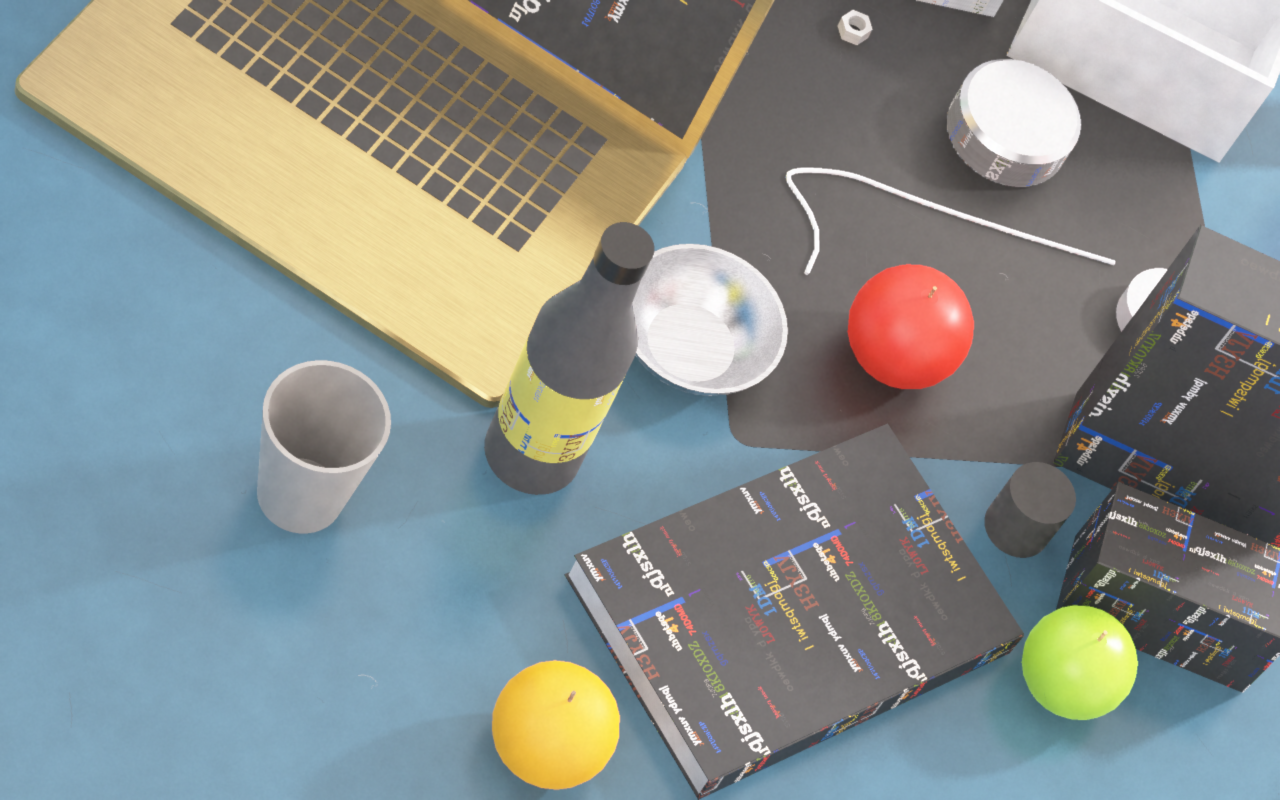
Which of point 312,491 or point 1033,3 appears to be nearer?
point 312,491

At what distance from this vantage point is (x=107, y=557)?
178.3 centimetres

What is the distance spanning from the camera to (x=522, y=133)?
199.2cm

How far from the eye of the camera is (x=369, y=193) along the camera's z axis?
1.940 metres

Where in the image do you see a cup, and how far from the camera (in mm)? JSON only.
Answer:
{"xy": [320, 434], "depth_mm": 1824}

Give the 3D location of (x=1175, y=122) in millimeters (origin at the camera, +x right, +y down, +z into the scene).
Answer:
(364, -189, 2132)

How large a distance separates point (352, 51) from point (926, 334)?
0.407m

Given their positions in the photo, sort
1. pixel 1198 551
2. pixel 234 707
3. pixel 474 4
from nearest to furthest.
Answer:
pixel 234 707
pixel 1198 551
pixel 474 4

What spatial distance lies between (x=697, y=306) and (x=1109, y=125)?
0.354m

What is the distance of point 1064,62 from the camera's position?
2.129 m

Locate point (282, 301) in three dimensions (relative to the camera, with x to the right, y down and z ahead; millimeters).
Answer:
(-217, -60, 1899)

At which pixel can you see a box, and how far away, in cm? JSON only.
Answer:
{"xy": [1179, 585], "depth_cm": 187.2}

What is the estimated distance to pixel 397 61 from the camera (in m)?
1.995

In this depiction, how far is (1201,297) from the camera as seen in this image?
1.821 m

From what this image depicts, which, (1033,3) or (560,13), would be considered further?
(1033,3)

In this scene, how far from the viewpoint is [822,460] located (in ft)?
6.263

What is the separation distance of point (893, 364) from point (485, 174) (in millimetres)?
283

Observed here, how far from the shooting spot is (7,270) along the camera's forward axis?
1.861m

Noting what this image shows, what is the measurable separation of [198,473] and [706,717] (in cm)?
32.8
